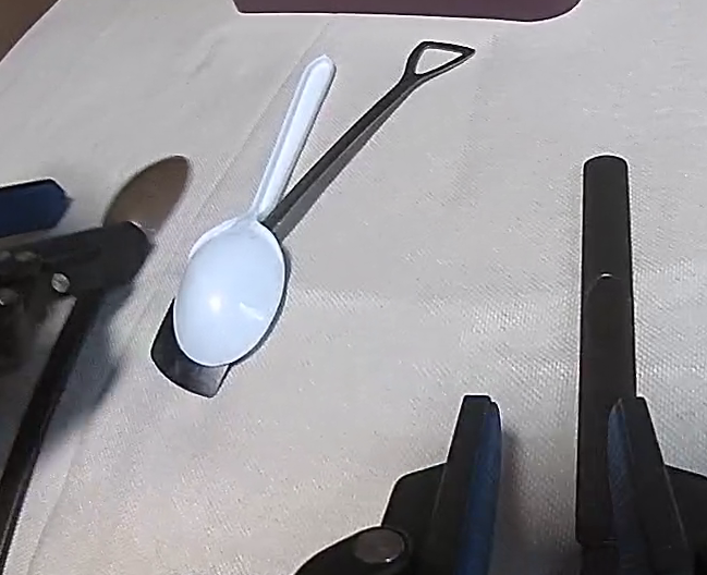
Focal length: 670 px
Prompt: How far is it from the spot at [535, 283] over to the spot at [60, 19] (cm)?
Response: 42.0 centimetres

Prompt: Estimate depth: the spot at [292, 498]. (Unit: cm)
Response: 15.0 centimetres

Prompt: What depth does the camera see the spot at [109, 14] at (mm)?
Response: 388 millimetres

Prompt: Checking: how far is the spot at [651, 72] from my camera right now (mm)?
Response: 190 millimetres

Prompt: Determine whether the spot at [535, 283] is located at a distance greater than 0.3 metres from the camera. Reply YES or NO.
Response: NO

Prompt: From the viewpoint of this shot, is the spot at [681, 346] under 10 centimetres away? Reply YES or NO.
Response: NO

